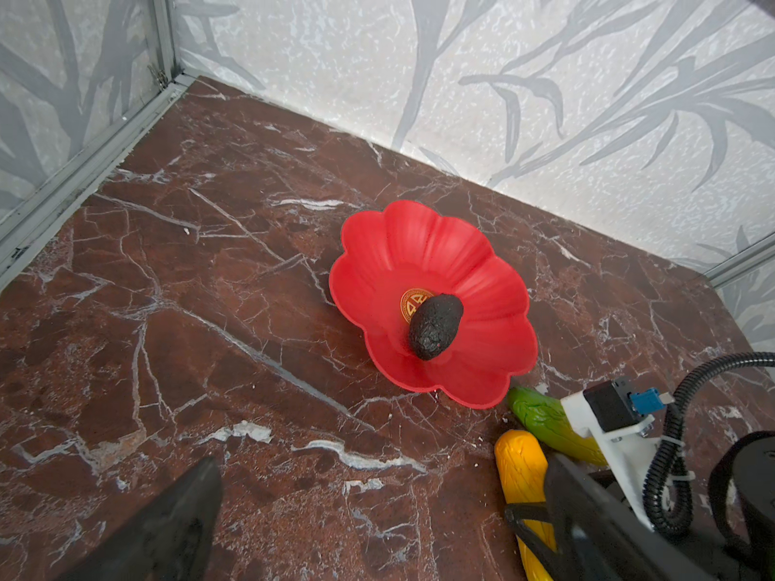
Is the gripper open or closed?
The gripper looks open, with its two dark fingers spread wide apart.
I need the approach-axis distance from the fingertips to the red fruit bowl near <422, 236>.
0.36 m.
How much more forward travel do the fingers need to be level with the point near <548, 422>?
0.18 m.
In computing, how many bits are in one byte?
Eight bits
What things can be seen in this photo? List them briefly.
Red bowl, dark avocado-like item, yellow item, green item, marbled surface, patterned wall, robot parts
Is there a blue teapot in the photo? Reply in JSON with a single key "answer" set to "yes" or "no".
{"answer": "no"}
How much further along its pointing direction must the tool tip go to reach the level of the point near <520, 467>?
0.14 m.
